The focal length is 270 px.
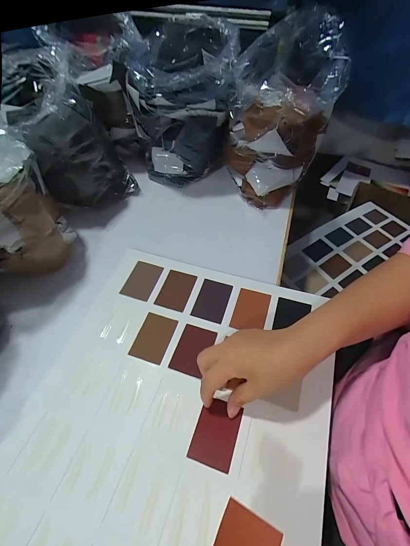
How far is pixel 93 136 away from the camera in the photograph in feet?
1.557

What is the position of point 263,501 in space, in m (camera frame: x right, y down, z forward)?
(0.059, 0.231, 0.277)

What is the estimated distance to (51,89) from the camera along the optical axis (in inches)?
16.53

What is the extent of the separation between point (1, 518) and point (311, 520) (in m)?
0.308

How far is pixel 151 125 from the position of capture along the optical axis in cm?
51.8

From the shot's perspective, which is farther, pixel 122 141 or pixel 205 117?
pixel 122 141

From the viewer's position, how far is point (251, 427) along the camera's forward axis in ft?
1.040

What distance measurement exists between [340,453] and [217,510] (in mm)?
145

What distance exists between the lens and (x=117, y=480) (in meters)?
0.299

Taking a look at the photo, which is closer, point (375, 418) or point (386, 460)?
point (386, 460)

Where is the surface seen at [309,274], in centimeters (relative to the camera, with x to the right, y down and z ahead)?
(25.5, 0.4, 66.6)

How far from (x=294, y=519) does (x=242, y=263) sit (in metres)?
0.405

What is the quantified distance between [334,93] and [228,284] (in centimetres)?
36.8

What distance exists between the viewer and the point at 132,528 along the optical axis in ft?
0.898

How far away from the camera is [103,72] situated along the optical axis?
518mm

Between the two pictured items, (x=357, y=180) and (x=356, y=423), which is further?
(x=357, y=180)

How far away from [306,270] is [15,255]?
1.949 ft

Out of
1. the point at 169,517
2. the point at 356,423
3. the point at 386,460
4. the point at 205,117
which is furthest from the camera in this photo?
the point at 205,117

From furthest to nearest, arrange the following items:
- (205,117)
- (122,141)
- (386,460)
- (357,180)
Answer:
(357,180) > (122,141) > (205,117) > (386,460)

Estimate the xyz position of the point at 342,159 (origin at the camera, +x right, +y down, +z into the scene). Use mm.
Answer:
(784, -650, 1568)

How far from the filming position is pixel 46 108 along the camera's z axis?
1.375 ft

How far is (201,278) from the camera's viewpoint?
443 mm

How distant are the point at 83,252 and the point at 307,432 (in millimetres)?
434
